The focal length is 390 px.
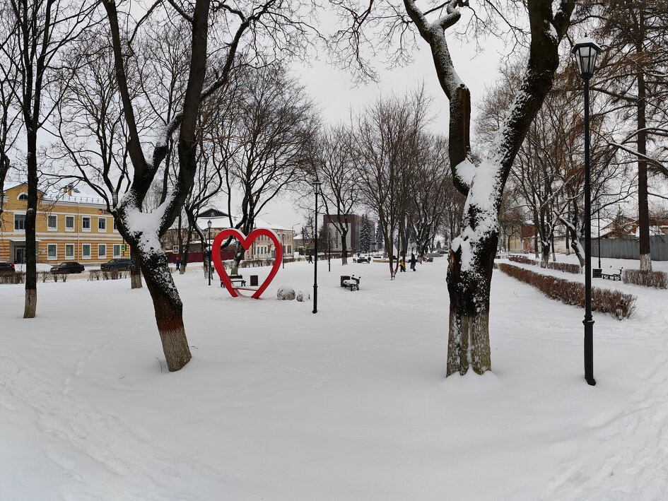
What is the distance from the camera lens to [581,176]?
19.6 m

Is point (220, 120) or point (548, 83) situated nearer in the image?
point (548, 83)

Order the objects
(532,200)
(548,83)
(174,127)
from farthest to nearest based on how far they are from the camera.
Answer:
(532,200), (174,127), (548,83)

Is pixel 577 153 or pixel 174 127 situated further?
pixel 577 153

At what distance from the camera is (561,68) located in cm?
1396

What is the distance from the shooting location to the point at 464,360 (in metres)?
5.63

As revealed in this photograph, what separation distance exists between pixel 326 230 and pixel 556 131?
5267 centimetres

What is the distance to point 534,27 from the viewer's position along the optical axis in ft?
18.3

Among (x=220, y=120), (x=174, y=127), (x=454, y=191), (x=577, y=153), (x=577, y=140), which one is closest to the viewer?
(x=174, y=127)

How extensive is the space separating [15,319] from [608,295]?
16.0 metres

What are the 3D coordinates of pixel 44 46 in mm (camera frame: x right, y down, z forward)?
(-8277, -5849, 10409)

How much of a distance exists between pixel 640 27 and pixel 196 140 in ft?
53.4

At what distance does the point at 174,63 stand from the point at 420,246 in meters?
32.1

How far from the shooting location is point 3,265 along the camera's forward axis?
3002 centimetres

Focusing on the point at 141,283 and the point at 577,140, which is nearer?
the point at 141,283

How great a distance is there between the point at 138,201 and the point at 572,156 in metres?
22.5

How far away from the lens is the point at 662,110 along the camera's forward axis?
1611cm

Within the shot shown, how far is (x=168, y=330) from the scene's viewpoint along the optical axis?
6.14 m

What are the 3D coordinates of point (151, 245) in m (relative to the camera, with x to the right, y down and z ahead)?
(-2.95, -0.08, 6.03)

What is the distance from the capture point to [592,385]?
5.58m

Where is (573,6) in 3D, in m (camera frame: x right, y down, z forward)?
(3.30, -3.39, 5.71)

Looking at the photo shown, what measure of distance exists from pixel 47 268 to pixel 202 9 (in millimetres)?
39206

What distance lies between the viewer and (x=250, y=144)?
889 inches
